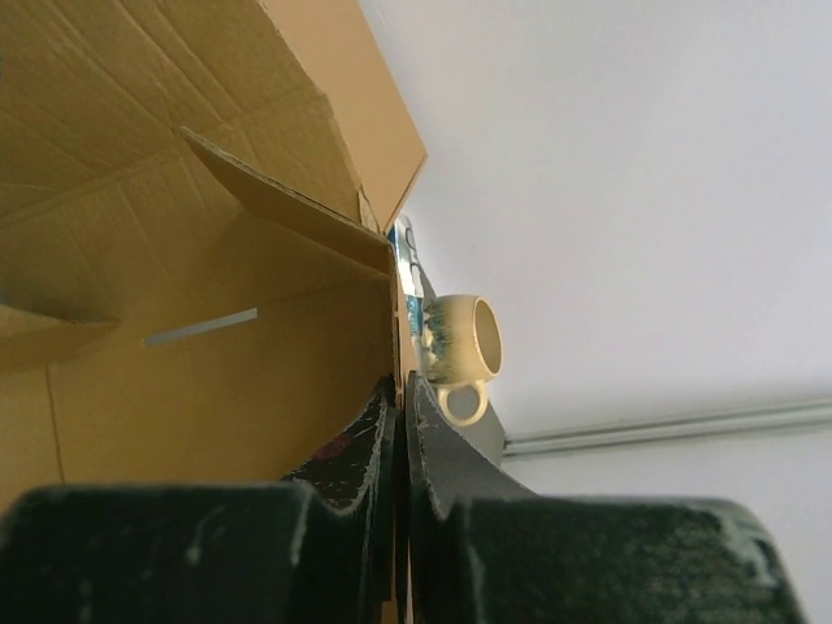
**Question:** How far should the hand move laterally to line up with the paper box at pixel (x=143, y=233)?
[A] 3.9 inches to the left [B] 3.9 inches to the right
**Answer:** [A]

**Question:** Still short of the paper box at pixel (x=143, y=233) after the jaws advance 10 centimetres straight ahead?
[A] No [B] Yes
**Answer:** [A]

